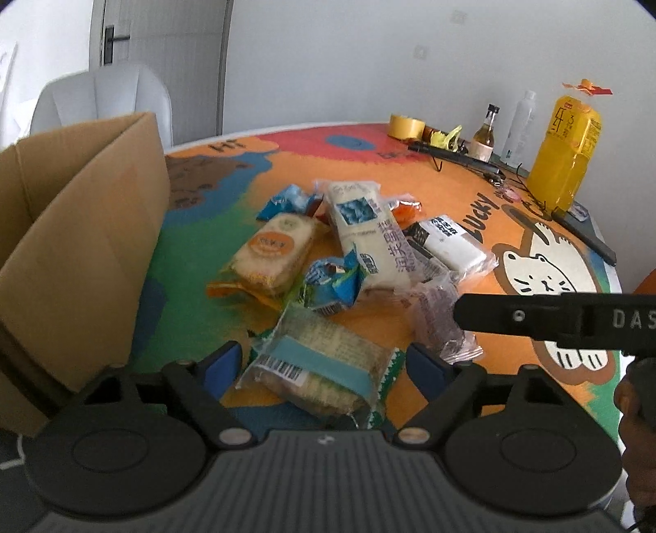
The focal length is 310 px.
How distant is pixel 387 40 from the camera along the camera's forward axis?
0.87 m

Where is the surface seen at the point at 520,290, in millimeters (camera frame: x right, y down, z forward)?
(188, 16, 250)

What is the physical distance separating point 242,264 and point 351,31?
49.34 inches

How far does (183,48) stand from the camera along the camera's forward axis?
4.281ft

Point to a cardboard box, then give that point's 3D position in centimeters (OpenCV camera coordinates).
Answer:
(82, 246), at (-9.0, -1.0, 8.7)

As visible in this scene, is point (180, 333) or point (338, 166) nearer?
point (180, 333)

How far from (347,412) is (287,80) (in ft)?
5.12

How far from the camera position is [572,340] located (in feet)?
0.28

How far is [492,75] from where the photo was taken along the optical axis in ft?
2.29

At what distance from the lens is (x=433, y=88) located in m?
0.86

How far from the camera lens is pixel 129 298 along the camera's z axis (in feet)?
0.42

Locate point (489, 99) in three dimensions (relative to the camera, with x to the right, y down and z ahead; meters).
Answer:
(0.523, -0.554, 0.746)

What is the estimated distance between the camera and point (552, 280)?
0.28m

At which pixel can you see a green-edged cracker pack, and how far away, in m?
(318, 371), 0.135 m

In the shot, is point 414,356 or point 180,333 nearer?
point 414,356

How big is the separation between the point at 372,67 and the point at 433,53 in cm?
26.4

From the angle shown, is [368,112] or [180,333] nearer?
[180,333]

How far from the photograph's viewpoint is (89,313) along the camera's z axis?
0.09m

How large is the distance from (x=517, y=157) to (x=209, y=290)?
85.9cm
